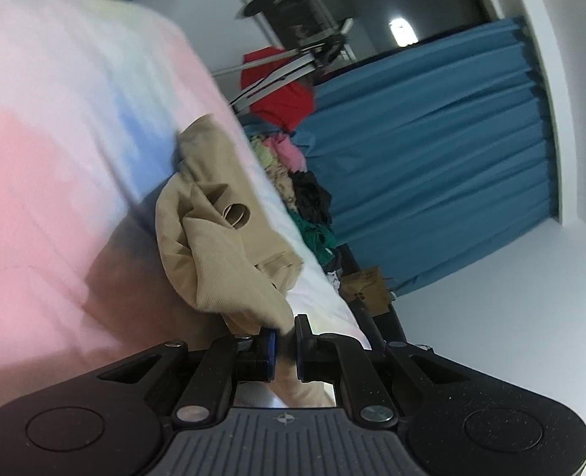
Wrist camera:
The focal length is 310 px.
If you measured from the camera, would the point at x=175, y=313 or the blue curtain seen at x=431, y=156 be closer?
the point at x=175, y=313
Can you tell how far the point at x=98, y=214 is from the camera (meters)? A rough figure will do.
0.2 meters
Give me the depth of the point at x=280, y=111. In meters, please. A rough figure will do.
1.4 meters
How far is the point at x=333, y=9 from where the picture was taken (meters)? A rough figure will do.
1.5 meters
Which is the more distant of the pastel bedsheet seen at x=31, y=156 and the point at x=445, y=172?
the point at x=445, y=172
